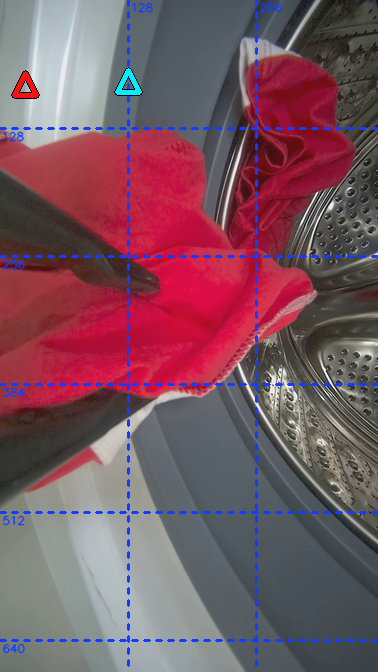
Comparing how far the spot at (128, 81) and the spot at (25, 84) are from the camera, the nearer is the spot at (128, 81).
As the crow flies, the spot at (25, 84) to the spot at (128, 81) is 3.4 inches.
